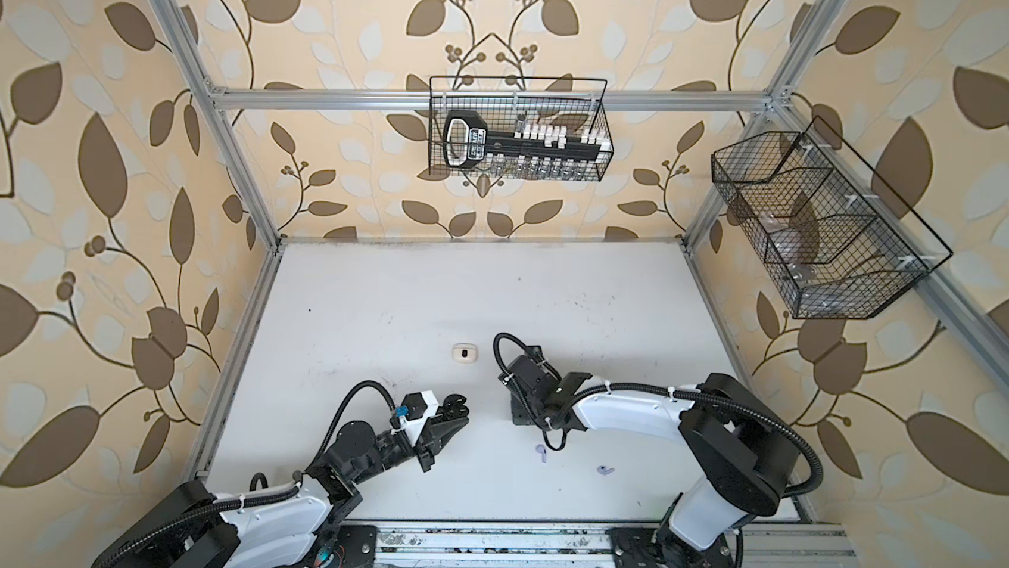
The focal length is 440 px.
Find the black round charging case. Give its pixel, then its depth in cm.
(453, 407), 73.6 cm
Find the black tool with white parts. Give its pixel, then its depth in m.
(467, 143), 0.856 m
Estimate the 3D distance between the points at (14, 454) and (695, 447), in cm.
81.1
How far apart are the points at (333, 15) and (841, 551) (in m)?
1.323
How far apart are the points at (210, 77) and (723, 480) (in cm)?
112.2
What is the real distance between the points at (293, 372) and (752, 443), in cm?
85.0
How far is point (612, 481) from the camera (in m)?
0.842
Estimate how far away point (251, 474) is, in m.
0.744
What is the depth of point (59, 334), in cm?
61.6
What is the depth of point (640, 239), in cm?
125.3
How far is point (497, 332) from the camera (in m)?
0.774
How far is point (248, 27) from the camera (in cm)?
84.7
